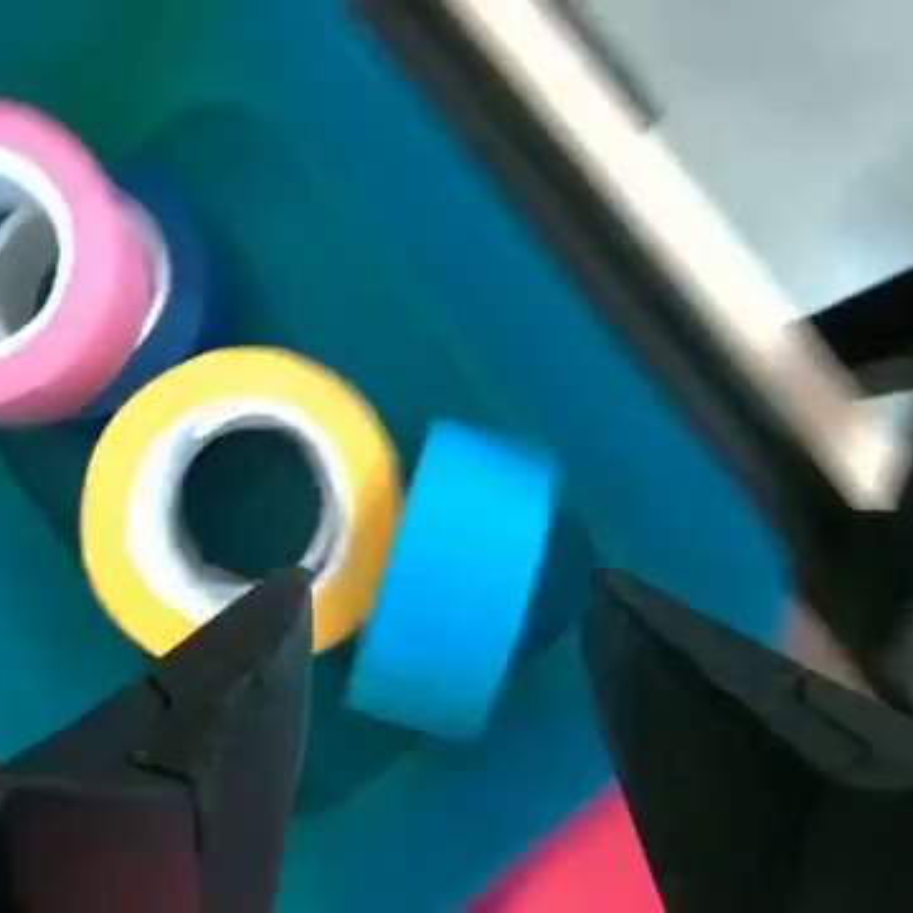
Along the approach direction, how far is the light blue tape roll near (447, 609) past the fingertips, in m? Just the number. 0.029
